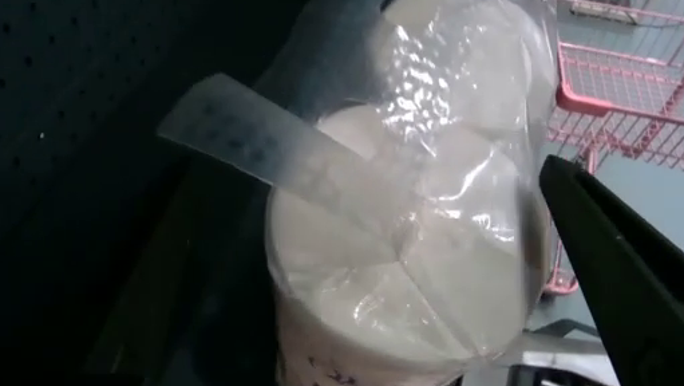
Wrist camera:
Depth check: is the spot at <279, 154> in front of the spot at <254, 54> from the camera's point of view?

yes

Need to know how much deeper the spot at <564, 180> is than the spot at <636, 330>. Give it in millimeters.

about 27 millimeters

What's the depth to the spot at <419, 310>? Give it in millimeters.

about 109 millimeters

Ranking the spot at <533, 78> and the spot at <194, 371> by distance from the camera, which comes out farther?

the spot at <194, 371>

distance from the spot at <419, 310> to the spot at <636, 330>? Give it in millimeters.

about 45 millimeters

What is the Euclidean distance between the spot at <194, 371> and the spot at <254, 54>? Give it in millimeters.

about 332 millimeters

